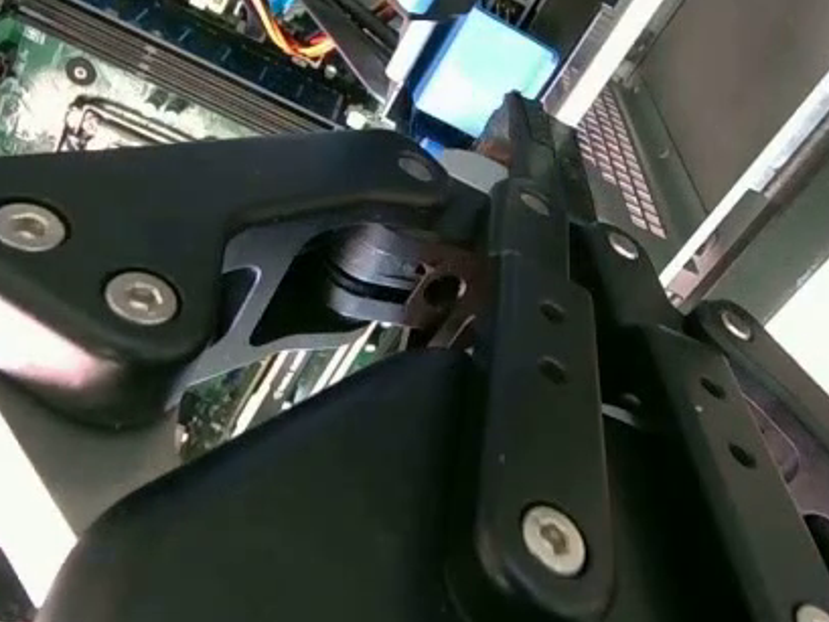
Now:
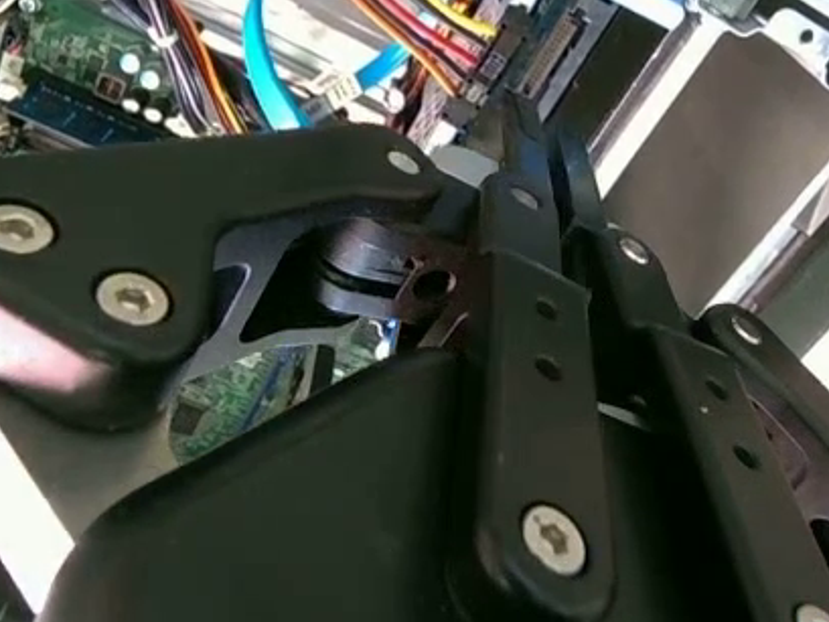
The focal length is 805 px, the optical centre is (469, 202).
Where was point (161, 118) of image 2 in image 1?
out of view
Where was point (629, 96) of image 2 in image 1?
out of view
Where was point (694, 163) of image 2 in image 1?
[751, 15]
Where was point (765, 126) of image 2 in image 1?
out of view
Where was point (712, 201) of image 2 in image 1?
[776, 46]
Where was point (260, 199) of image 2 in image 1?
on the gripper
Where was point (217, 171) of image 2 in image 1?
on the gripper
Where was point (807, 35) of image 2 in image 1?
out of view
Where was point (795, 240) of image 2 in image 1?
out of view
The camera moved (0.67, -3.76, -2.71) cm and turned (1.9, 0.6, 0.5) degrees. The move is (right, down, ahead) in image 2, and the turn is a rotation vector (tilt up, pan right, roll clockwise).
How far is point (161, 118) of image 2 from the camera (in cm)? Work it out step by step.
Same point in image 1: out of view, so can't triangulate
Depth ≈ 32.9 cm
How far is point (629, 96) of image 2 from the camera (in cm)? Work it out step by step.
Same point in image 1: out of view, so can't triangulate
Depth ≈ 18.9 cm
